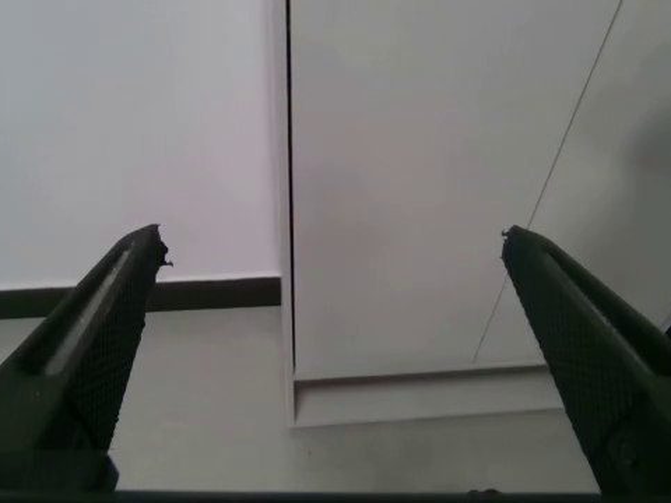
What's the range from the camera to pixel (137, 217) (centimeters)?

69.9 cm

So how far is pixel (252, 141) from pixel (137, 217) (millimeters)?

224 mm

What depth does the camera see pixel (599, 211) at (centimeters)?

48.2 cm

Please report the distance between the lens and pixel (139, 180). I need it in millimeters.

664 mm

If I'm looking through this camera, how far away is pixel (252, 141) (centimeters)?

65.2 cm

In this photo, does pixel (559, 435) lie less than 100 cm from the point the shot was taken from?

yep

